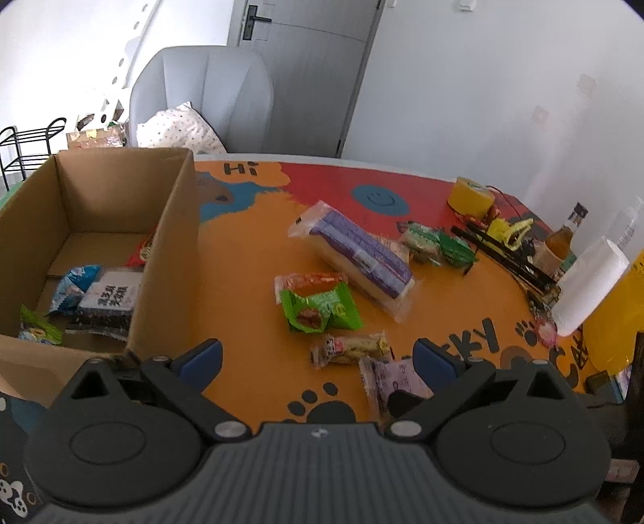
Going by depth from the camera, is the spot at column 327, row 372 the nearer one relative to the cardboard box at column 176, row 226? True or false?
False.
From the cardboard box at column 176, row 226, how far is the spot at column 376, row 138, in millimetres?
1608 millimetres.
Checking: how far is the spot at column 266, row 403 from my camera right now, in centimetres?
19.6 centimetres.
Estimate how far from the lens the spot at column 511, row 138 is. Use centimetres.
73.6 centimetres.
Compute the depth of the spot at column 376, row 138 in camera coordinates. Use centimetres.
156.4 centimetres.
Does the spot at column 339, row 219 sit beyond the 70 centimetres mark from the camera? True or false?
False.
